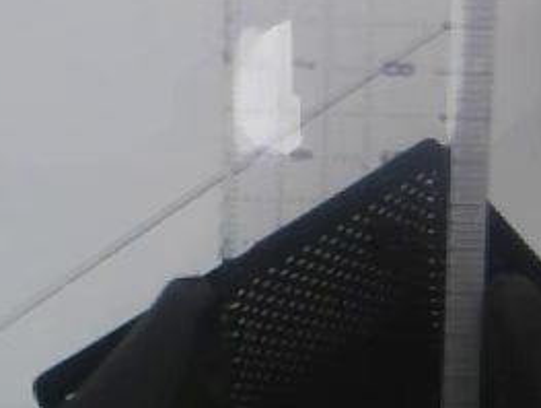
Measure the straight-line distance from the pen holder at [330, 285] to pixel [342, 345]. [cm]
The distance is about 1.3 cm.
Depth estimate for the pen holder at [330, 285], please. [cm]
Looks like 16.4 cm.
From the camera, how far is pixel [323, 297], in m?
About 0.164 m from the camera.
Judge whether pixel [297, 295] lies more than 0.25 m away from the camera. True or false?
False.
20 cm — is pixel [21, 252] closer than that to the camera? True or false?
False.
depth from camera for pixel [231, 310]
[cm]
I'd estimate 15.4 cm.
